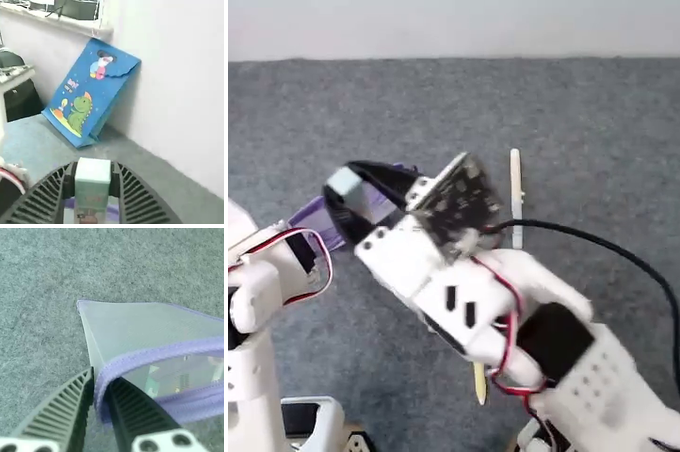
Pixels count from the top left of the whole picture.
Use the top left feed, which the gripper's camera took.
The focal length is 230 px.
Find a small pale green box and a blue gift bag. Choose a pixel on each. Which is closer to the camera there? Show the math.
Small pale green box: at (92, 187), depth ≈ 11.8 cm
Blue gift bag: at (89, 94), depth ≈ 61.1 cm
Comparison: 11.8 < 61.1
Closer to the camera: small pale green box
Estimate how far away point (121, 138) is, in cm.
64.0
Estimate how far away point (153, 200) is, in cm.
9.2
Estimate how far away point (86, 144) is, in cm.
58.5
